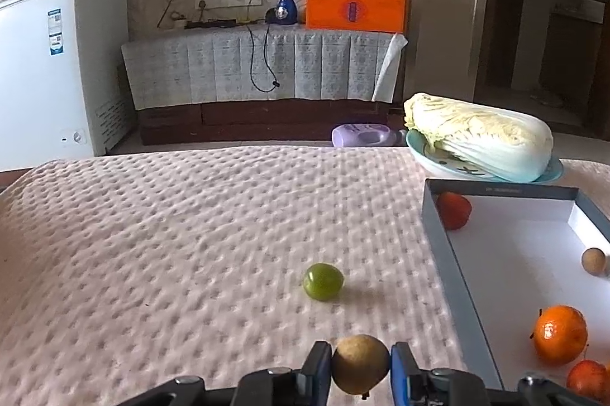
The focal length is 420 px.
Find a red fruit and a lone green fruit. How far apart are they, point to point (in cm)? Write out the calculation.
Red fruit: at (453, 209), depth ≈ 37.8 cm
Lone green fruit: at (323, 281), depth ≈ 29.7 cm
Difference across the image ≈ 12.8 cm
Depth difference = 37.8 - 29.7 = 8.1 cm
Straight-line distance = √(difference across the image² + depth difference²) = √(12.8² + 8.1²) = 15.1 cm
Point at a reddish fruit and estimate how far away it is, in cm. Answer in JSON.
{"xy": [590, 380], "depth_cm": 21.3}
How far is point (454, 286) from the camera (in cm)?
28.5
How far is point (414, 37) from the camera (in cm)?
188.7
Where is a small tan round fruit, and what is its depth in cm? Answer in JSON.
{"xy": [594, 260], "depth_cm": 33.5}
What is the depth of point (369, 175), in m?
0.483
